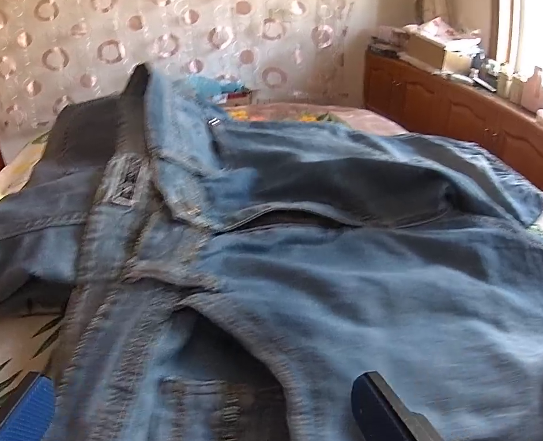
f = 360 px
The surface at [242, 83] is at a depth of 78.4 inches.
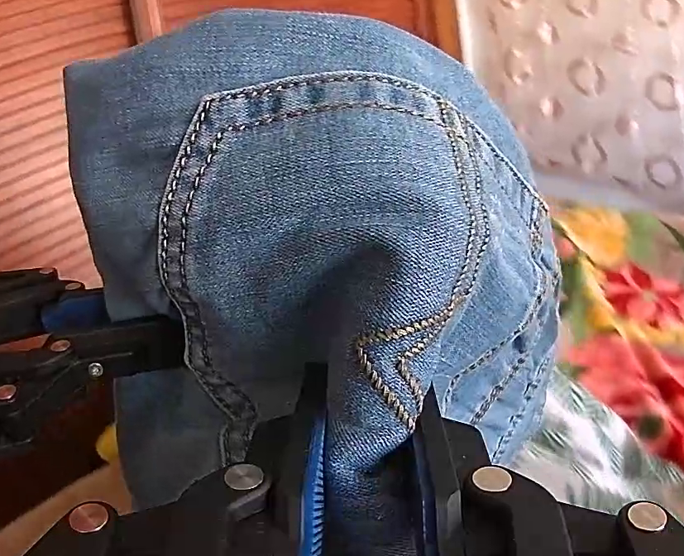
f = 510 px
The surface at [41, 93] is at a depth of 25.4 inches.
